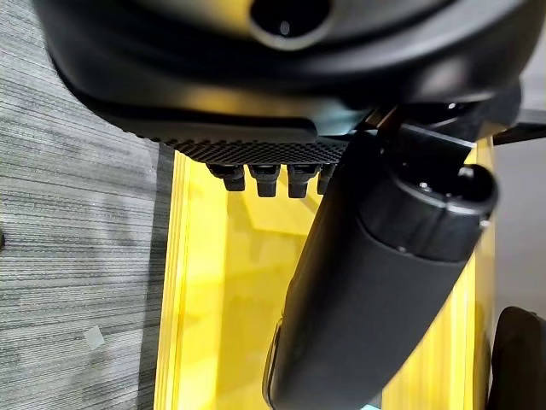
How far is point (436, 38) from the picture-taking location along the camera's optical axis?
4.2 centimetres

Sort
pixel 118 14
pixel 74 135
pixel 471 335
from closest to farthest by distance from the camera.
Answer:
1. pixel 118 14
2. pixel 471 335
3. pixel 74 135

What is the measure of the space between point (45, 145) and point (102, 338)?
363 mm

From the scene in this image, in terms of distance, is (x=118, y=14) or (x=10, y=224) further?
(x=10, y=224)

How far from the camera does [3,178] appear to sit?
0.40 m

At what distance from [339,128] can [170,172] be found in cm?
58.8

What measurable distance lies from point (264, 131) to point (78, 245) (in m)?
0.55

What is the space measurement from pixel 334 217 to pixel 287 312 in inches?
1.17

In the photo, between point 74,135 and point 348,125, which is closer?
point 348,125

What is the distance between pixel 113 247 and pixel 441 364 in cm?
55.2

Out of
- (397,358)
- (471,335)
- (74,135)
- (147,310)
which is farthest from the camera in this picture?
(147,310)

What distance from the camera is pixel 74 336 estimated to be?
18.17 inches

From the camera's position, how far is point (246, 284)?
1.630 feet

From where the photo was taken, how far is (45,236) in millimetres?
435

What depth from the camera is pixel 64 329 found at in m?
0.45

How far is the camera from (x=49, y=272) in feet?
1.44

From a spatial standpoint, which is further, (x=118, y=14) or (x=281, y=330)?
(x=281, y=330)

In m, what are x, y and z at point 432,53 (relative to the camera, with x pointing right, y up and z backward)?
(0.025, 0.027, -0.043)

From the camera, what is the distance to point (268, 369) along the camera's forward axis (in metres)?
0.08

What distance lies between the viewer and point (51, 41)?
0.04 m

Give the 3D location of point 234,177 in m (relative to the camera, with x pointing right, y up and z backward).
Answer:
(-0.033, 0.024, -0.164)

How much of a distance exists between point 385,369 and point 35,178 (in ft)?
1.91

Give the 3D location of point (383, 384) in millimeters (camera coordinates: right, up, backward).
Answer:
(25, -43, -66)
